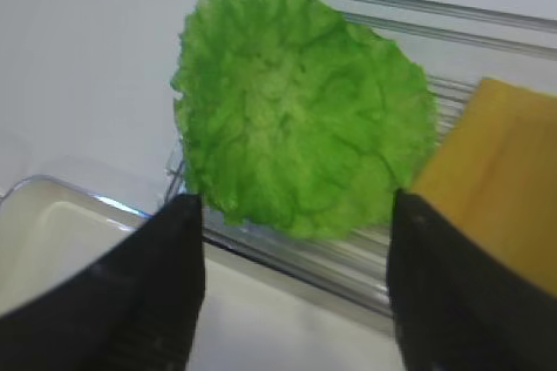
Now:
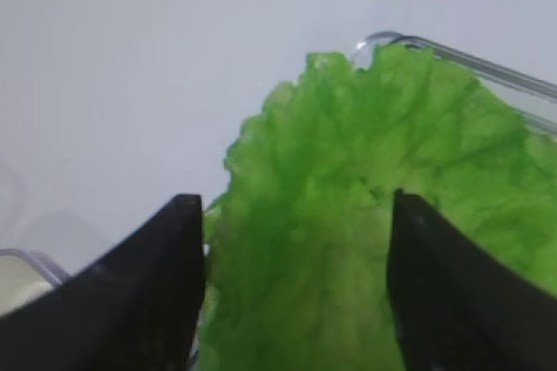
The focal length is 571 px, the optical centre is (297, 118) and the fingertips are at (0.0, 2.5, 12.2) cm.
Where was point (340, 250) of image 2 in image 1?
[251, 94]
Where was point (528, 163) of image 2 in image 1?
[349, 40]
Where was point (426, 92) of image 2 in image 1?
[285, 4]
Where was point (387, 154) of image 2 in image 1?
[269, 40]
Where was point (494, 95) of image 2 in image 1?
[323, 3]
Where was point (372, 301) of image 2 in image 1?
[274, 123]
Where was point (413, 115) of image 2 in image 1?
[280, 17]
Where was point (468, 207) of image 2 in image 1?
[321, 67]
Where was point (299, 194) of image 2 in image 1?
[221, 58]
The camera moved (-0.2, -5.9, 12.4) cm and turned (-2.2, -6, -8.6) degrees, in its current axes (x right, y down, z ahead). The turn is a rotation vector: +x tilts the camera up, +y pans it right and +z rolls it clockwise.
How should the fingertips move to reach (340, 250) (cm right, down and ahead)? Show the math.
Same point in image 1: (251, 94)
Lens distortion: small
Corrected for the turn = (251, 94) rotated by (2.2, 6, 8.6) degrees = (316, 70)
Disparity in y = 70 - 250 = -180 px
Pixels from centre = 70 - 118 = -48 px
Depth = (focal length * move down - pixels from centre * move ahead) / disparity = (571 * (-5.9) - (-48) * 12.4) / (-180) = (-3368.9 - (-595.2)) / (-180) = -2773.7 / (-180) = 15.4 cm
Right of the camera = (x - centre x) * depth / focal length = (340 - 297) * 15.4 / 571 = 1.2 cm
Down from the camera = (y - centre y) * depth / focal length = (250 - 118) * 15.4 / 571 = 3.6 cm
From the fingertips = (right, down, depth) - fingertips = (1.2, 3.6, 15.4) - (0.0, 2.5, 12.2) = (1.2, 1.1, 3.2) cm
Would the fingertips close on that exact spot? no
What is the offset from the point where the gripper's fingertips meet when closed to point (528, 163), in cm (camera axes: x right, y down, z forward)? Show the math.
Same point in image 1: (349, 40)
Lens distortion: small
Corrected for the turn = (349, 40) rotated by (2.2, 6, 8.6) degrees = (423, 30)
Disparity in y = 30 - 163 = -133 px
Pixels from centre = 30 - 118 = -88 px
Depth = (focal length * move down - pixels from centre * move ahead) / disparity = (571 * (-5.9) - (-88) * 12.4) / (-133) = (-3368.9 - (-1091.2)) / (-133) = -2277.7 / (-133) = 17.1 cm
Right of the camera = (x - centre x) * depth / focal length = (528 - 297) * 17.1 / 571 = 6.9 cm
Down from the camera = (y - centre y) * depth / focal length = (163 - 118) * 17.1 / 571 = 1.3 cm
From the fingertips = (right, down, depth) - fingertips = (6.9, 1.3, 17.1) - (0.0, 2.5, 12.2) = (6.9, -1.2, 4.9) cm
Would the fingertips close on that exact spot? no
